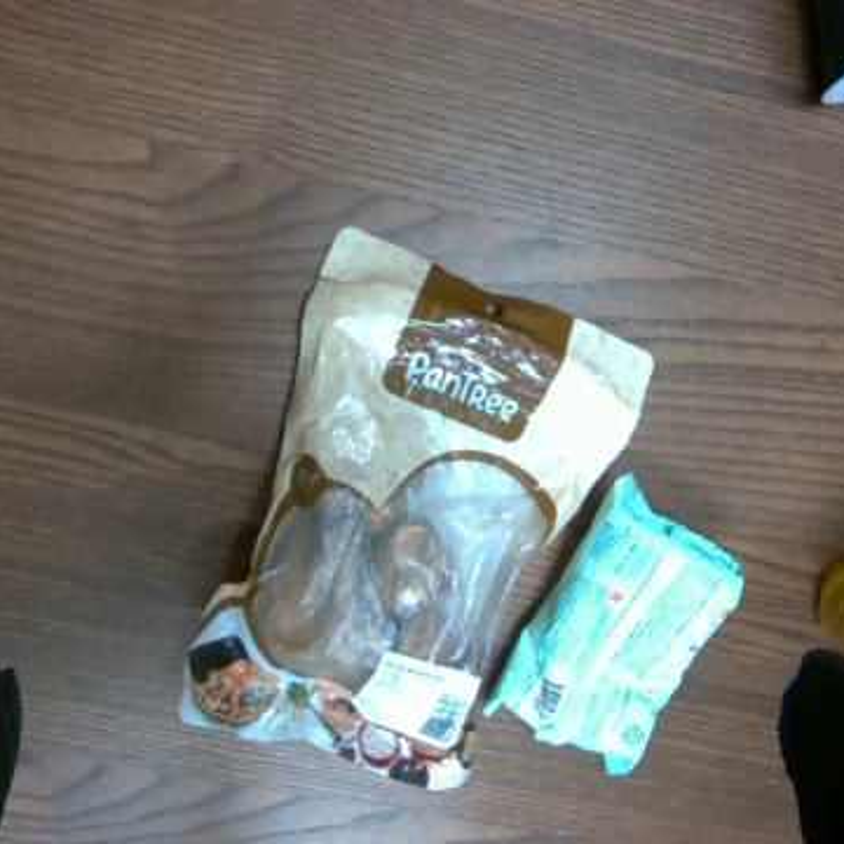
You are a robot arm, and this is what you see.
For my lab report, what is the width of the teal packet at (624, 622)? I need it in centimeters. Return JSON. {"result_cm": 7.3}
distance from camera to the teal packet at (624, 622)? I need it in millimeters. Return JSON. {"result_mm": 341}
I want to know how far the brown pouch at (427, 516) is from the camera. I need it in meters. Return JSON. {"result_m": 0.336}
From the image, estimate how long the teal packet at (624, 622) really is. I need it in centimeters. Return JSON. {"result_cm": 11.7}
